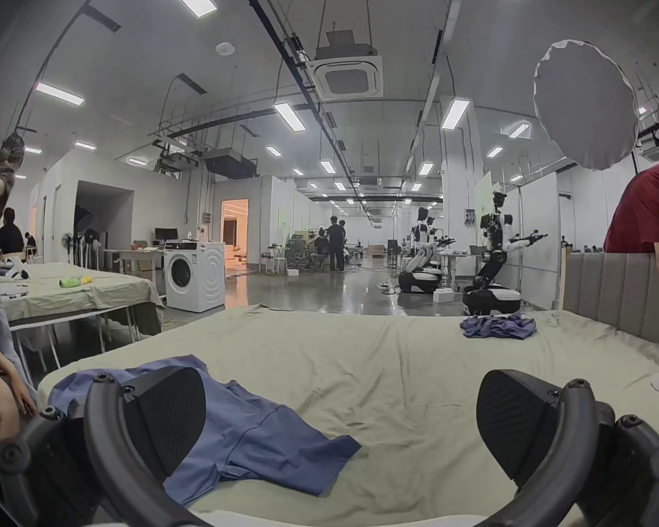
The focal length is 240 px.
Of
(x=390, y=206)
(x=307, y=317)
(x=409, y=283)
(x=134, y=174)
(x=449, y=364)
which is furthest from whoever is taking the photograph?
(x=390, y=206)

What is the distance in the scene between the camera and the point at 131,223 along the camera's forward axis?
5328mm

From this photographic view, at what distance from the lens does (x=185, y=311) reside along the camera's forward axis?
2627mm

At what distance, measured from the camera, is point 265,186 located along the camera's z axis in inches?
293.08

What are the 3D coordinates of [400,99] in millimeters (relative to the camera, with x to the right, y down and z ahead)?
(2025, -4801, 5875)

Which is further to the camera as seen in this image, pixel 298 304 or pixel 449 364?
pixel 298 304

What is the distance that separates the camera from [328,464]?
0.302m

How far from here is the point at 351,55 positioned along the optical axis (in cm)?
245.6

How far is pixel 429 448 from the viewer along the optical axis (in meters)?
0.321

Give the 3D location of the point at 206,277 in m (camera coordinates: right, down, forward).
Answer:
(-1.490, 0.184, 2.731)

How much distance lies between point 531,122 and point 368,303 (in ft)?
26.755

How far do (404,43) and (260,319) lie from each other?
584.2 centimetres

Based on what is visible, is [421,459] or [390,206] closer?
[421,459]

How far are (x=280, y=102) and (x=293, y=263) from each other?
458.1cm

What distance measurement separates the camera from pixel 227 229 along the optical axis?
7862 millimetres

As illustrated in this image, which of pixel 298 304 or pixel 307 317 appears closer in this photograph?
pixel 307 317

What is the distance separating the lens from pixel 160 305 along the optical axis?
4.787 ft

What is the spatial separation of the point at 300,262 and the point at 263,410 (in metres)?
6.969

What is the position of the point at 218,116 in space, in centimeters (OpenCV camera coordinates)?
(-366.7, -468.1, 645.6)

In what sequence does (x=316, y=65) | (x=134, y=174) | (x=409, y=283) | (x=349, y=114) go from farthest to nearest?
1. (x=349, y=114)
2. (x=134, y=174)
3. (x=409, y=283)
4. (x=316, y=65)

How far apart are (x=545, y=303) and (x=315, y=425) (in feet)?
11.157

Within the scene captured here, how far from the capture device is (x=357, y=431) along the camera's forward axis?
0.386 meters

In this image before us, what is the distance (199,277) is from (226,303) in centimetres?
84.4
